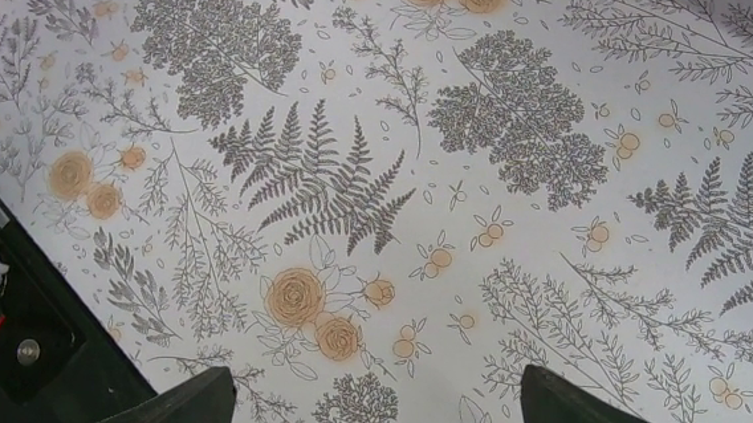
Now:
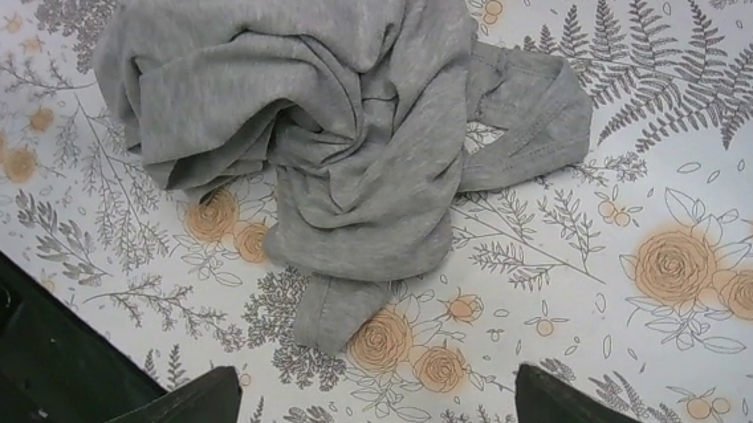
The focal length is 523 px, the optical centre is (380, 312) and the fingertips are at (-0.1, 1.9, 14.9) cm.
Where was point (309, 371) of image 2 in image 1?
out of view
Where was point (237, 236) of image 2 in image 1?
[320, 328]
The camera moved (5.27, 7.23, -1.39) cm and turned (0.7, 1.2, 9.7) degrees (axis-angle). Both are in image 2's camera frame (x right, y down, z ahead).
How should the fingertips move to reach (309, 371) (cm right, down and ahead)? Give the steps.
Match in image 1: out of view, so can't triangulate
Depth by eye ≈ 32.6 cm
Right of the camera = (x - centre x) × depth / focal length = (309 - 380) × 32.6 / 523 = -4.4 cm
Down from the camera = (y - centre y) × depth / focal length = (371 - 312) × 32.6 / 523 = 3.7 cm
Offset = (right, down, depth) - fingertips = (-4.4, 3.7, 32.6) - (-0.1, 1.9, 14.9) = (-4.3, 1.8, 17.7) cm
Between the fingers? no
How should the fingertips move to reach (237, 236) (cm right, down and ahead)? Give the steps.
Match in image 1: (320, 328)
Lens distortion: small
Without the rotation = (320, 328) rotated by (-0.7, -1.2, -9.7) degrees = (313, 345)
Disparity in y = 345 - 236 = 109 px
Pixels from centre = 345 - 312 = 33 px
Depth = (focal length × move down - pixels from centre × move ahead) / disparity = (523 × 7.23 - 33 × (-1.39)) / 109 = (3781.29 - (-45.87)) / 109 = 3827.16 / 109 = 35.1 cm
Right of the camera = (x - centre x) × depth / focal length = (237 - 380) × 35.1 / 523 = -9.6 cm
Down from the camera = (y - centre y) × depth / focal length = (236 - 312) × 35.1 / 523 = -5.1 cm
Offset = (right, down, depth) - fingertips = (-9.6, -5.1, 35.1) - (-0.1, 1.9, 14.9) = (-9.5, -7.0, 20.2) cm
Between the fingers? no
